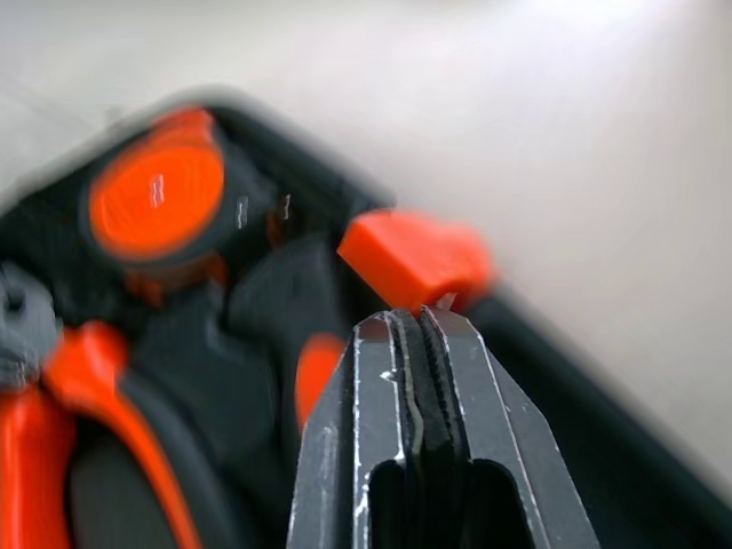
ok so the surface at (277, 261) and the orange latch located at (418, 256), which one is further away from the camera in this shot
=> The surface at (277, 261) is deeper.
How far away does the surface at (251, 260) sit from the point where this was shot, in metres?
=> It's 0.146 m away.
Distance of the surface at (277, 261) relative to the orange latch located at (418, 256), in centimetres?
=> ~4.9 cm
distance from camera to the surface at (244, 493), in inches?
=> It's 4.2 in away.
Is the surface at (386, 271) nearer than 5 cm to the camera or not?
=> No
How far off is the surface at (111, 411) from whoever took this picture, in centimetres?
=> 12.1 cm from the camera.
